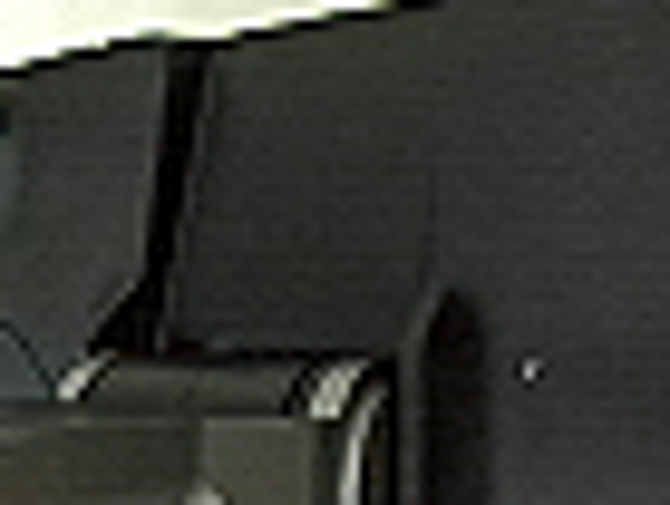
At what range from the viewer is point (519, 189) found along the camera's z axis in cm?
47.7

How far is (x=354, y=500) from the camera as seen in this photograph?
1.328ft

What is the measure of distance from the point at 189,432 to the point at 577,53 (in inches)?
11.49

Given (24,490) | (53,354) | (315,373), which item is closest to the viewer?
(24,490)

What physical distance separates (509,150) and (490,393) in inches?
5.03

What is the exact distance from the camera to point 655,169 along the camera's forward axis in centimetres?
46.2

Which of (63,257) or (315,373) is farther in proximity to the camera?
(63,257)

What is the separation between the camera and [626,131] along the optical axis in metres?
0.470

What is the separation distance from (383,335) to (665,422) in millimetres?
149

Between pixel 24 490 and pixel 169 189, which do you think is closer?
pixel 24 490

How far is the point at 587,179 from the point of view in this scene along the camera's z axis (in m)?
0.469

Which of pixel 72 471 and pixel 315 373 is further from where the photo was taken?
pixel 315 373

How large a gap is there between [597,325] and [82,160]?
0.363 m

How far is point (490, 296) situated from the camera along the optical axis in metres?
0.468

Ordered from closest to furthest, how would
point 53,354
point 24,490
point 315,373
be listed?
point 24,490
point 315,373
point 53,354

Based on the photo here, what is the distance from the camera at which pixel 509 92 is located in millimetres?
491

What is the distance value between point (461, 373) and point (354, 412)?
0.247ft

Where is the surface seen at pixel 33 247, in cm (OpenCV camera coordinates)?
(-21.9, -0.4, 61.7)

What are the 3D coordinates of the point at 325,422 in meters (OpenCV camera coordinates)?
(-0.005, 0.077, 0.399)

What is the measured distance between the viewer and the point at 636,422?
440 mm

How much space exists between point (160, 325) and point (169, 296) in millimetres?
21

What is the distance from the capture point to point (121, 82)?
24.44 inches

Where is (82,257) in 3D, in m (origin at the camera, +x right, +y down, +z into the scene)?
(-0.175, 0.003, 0.595)
